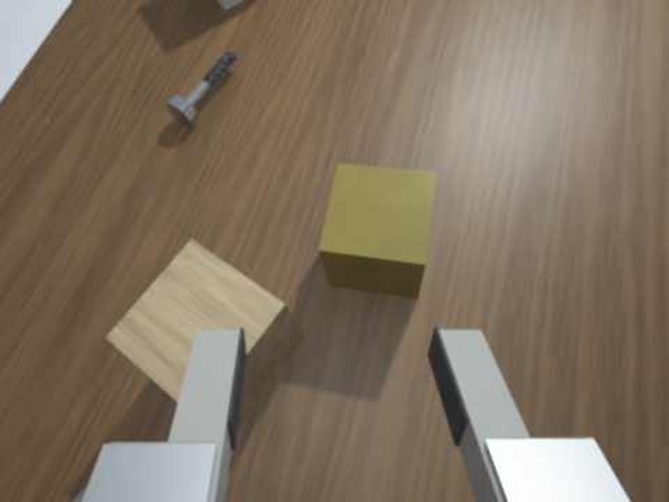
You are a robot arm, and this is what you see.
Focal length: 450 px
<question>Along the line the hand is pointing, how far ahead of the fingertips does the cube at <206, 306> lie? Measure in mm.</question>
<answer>22 mm forward.</answer>
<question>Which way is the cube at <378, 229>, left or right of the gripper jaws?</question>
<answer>Right, judging by the image.</answer>
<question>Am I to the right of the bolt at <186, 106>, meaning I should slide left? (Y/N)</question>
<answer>Y.</answer>
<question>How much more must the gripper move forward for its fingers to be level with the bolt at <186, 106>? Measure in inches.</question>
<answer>Something like 5.0 in.</answer>
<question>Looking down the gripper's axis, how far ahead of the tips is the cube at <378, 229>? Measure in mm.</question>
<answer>Around 41 mm to go.</answer>
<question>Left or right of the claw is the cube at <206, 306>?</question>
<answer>Left, as far as I can tell.</answer>
